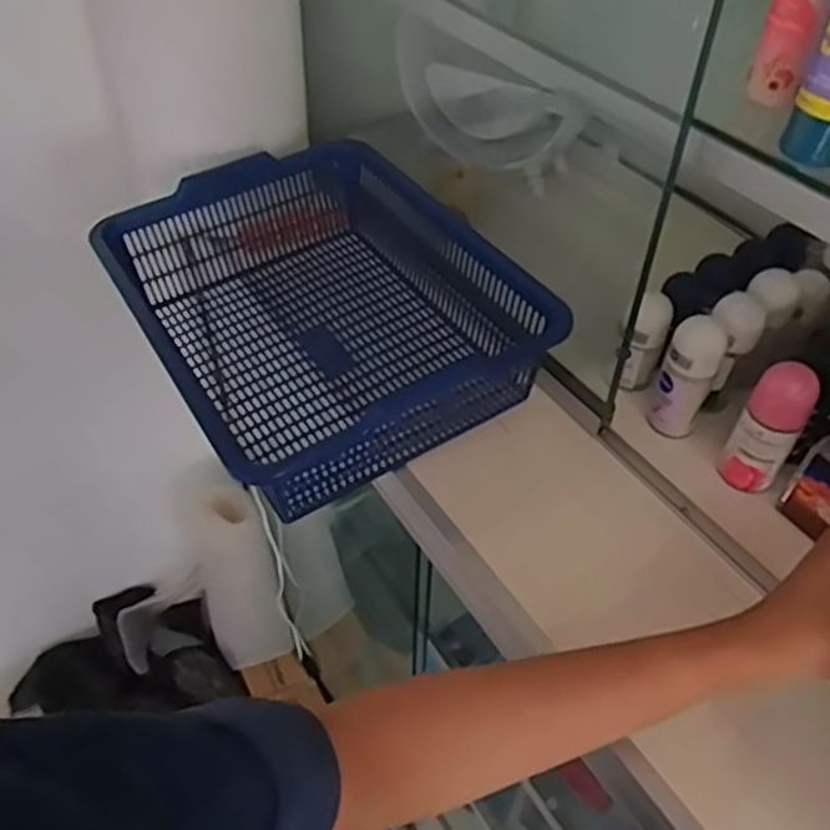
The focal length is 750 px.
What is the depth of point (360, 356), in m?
0.573
